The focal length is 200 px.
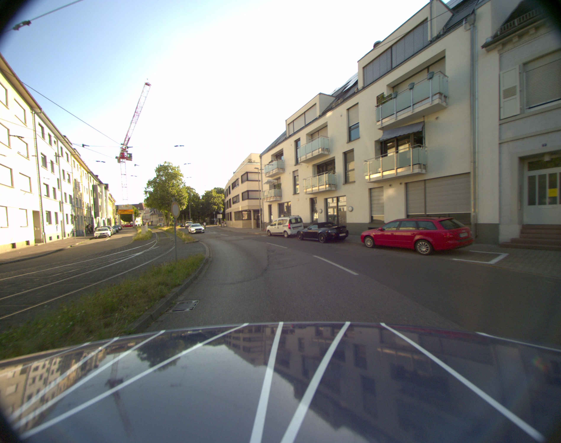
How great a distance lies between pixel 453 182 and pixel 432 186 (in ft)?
2.79

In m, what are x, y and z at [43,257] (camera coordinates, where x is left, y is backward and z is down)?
(15.55, -12.86, 2.22)

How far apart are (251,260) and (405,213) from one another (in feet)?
30.8

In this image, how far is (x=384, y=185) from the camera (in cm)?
1239

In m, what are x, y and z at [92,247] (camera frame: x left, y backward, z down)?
(15.86, -16.55, 2.03)

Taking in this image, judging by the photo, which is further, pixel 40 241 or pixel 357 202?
pixel 40 241

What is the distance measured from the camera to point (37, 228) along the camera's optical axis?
19079 mm

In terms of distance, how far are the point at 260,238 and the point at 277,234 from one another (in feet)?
5.62

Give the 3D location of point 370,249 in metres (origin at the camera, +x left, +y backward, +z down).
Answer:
(-4.48, -9.91, 1.28)

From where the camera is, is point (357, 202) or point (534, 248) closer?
point (534, 248)

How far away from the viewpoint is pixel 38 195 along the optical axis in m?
19.0

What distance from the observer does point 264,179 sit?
1049 inches

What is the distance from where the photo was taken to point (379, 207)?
515 inches

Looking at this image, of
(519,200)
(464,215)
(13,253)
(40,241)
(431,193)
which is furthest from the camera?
(40,241)

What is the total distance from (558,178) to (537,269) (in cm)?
438

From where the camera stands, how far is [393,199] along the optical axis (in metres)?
12.1

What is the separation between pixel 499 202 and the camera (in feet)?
27.2

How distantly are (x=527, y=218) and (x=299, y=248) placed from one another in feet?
32.5

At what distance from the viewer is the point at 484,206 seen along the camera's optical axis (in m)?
8.67

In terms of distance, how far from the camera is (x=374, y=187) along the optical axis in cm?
1307

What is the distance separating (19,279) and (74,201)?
32.9 metres

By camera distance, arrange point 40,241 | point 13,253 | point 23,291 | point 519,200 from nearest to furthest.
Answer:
point 23,291
point 519,200
point 13,253
point 40,241

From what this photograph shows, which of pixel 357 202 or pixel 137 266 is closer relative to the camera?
pixel 137 266
